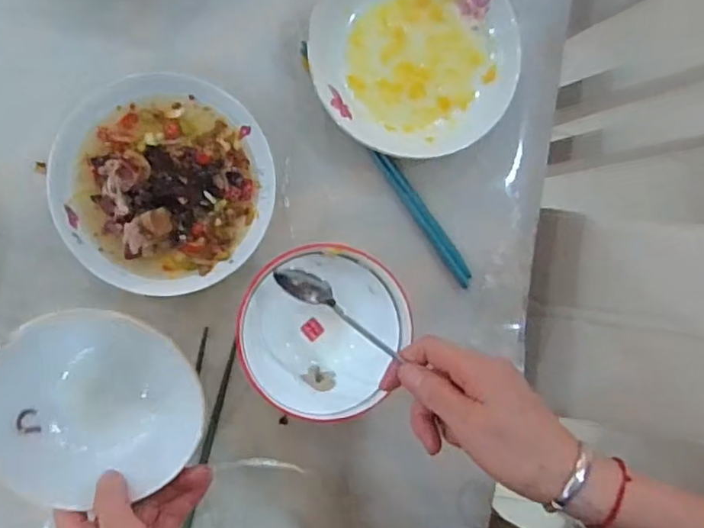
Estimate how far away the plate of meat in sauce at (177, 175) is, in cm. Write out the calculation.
Edges: (46, 185), (277, 185)
Physical size ≈ 18.1 cm
Size in the image = 277 - 46 = 231 px
Focal length ≈ 610 px
Distance = focal length · physical size / size in the image = 610 · 18.1 / 231 = 47.8 cm
